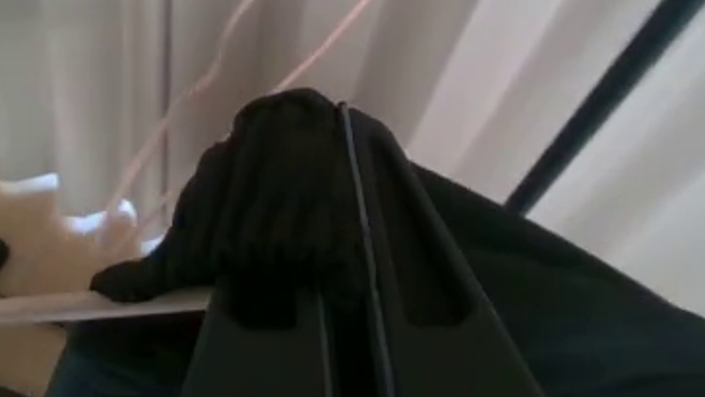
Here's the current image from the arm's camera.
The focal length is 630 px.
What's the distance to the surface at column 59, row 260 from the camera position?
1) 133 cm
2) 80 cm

1) 133 cm

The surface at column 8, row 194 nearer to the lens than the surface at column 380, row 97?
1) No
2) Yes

1) No

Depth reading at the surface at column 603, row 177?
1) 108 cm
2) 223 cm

1) 108 cm

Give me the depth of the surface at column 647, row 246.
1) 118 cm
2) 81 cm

1) 118 cm

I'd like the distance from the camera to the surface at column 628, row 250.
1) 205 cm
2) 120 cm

2) 120 cm

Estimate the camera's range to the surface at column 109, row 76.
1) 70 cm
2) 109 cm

2) 109 cm

